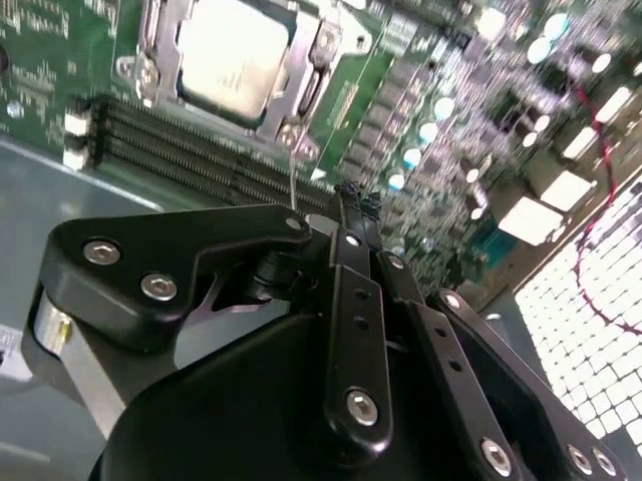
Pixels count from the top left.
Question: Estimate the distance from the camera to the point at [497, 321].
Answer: 19.4 cm

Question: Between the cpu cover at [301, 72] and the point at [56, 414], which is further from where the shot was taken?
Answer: The cpu cover at [301, 72]

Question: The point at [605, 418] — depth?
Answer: 12.7 cm

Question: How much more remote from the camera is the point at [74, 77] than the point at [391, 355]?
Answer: 10.0 cm

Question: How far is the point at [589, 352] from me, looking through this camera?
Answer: 14.2 cm

